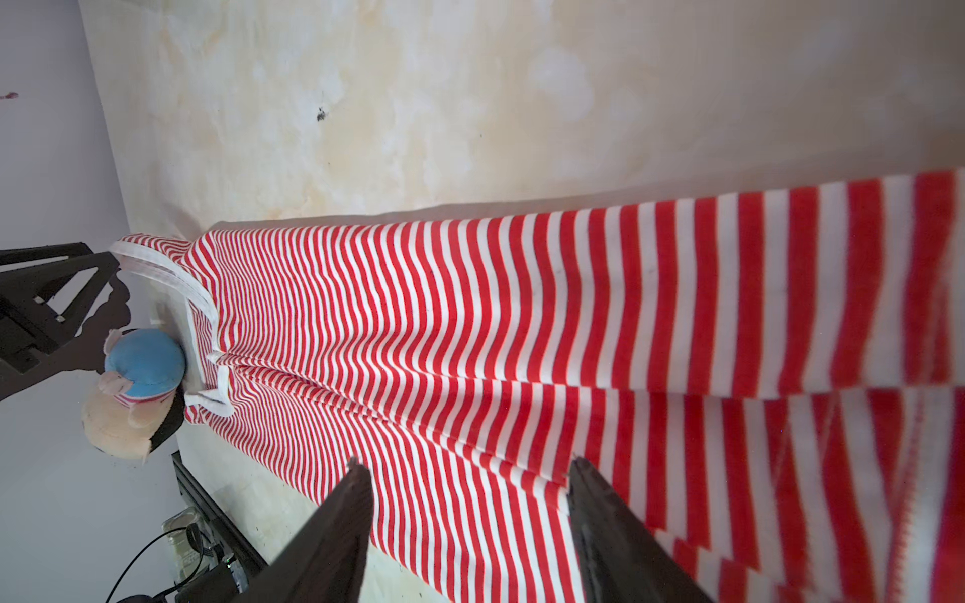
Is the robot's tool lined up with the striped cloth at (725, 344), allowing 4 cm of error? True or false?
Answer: False
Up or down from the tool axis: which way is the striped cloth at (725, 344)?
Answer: Up
